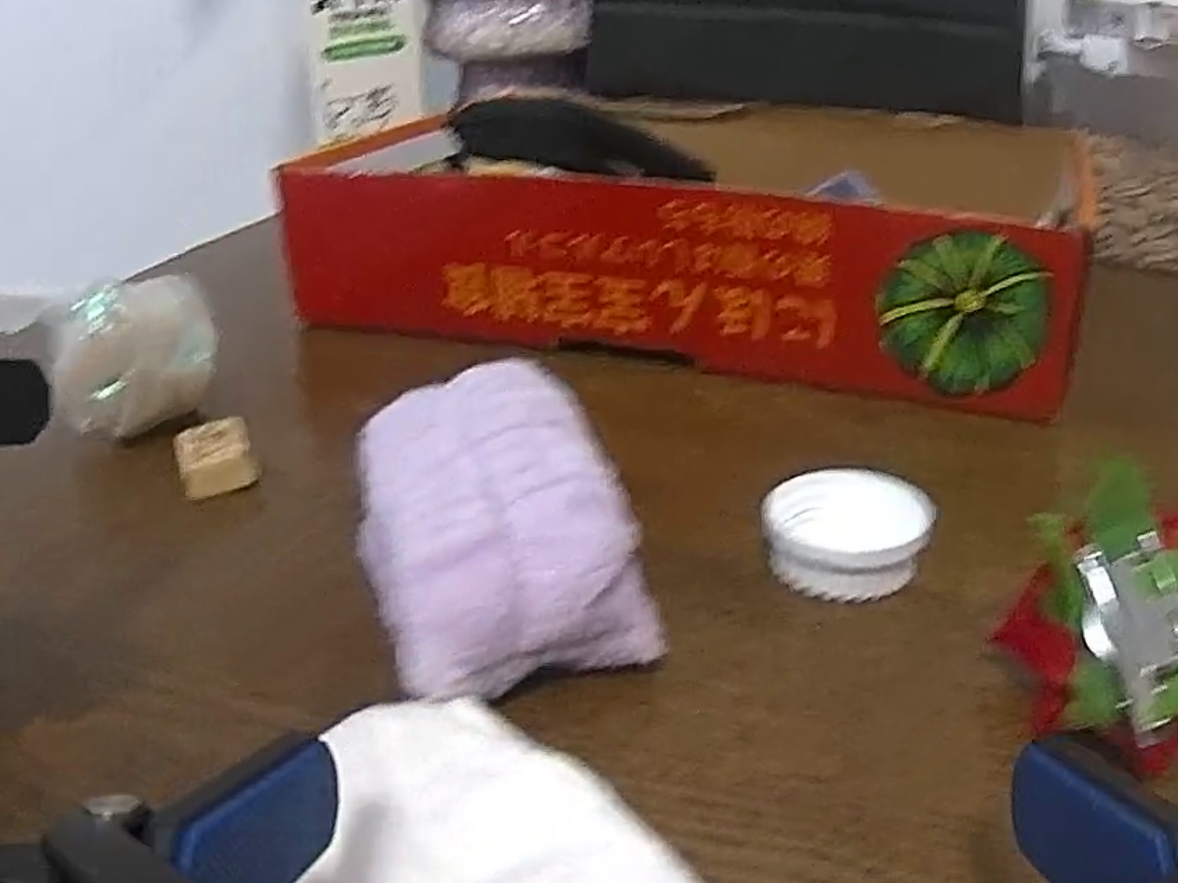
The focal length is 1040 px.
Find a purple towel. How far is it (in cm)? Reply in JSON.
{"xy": [493, 535], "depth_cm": 21.2}
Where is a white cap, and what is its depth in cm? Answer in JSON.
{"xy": [850, 535], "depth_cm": 24.8}
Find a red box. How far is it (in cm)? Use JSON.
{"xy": [950, 290], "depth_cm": 32.8}
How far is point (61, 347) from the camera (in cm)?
29.6
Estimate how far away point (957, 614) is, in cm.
24.7
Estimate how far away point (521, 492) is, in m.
0.222
